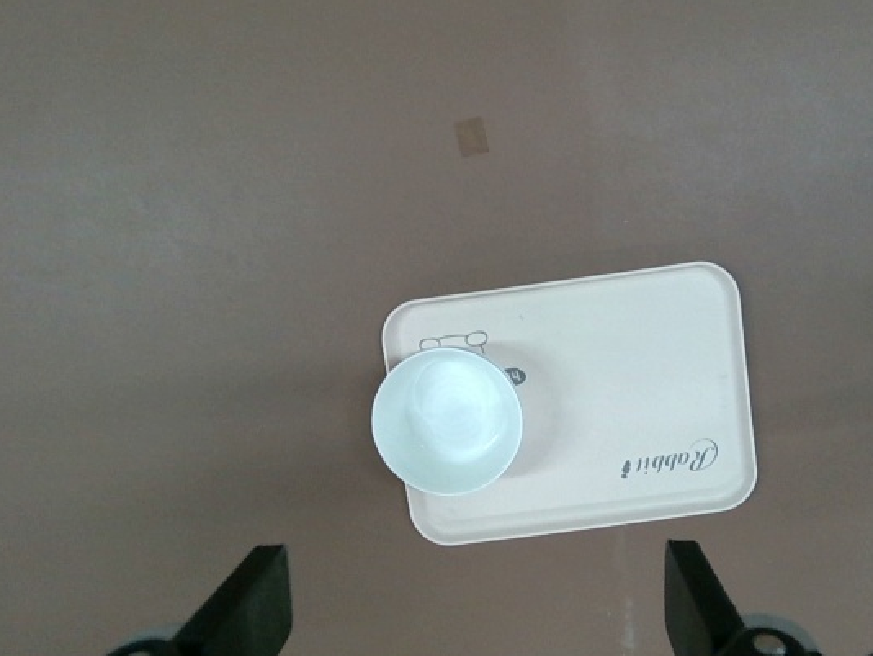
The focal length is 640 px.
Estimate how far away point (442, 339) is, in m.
0.546
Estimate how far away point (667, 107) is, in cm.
52.4
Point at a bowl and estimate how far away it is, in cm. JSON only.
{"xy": [450, 422], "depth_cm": 53.8}
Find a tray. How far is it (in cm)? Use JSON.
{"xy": [646, 373], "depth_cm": 54.6}
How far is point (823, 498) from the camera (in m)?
0.558
